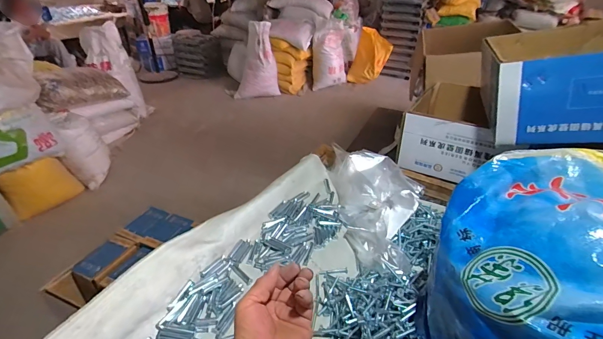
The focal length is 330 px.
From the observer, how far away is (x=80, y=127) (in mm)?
1909

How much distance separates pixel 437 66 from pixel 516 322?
1.289 m

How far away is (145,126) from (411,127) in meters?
2.396

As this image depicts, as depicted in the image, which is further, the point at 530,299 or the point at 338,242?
the point at 338,242

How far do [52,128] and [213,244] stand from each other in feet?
5.346

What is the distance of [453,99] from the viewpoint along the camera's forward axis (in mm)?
1073

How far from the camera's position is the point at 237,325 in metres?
0.390

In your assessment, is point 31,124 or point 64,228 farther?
point 64,228

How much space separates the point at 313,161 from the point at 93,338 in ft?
2.031

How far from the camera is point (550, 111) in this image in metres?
0.607

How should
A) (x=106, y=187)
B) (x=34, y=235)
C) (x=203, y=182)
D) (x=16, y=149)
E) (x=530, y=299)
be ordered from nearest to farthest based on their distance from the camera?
(x=530, y=299), (x=16, y=149), (x=34, y=235), (x=106, y=187), (x=203, y=182)

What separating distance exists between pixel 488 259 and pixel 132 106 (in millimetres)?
2726

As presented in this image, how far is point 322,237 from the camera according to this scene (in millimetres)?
711

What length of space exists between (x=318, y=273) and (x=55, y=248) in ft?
6.114

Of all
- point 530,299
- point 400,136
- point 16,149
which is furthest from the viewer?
point 16,149

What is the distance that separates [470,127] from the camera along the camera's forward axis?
78.3 cm

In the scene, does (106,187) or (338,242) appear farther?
(106,187)

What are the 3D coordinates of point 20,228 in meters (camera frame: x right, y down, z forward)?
(-1.459, 0.308, 1.708)

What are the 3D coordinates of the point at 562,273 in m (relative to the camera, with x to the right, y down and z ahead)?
(0.212, 0.084, 0.266)

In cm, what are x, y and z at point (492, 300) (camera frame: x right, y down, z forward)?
(16.3, 11.1, 28.0)

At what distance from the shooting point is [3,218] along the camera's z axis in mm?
1633

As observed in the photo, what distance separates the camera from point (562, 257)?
26.9cm

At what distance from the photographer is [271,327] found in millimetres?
396
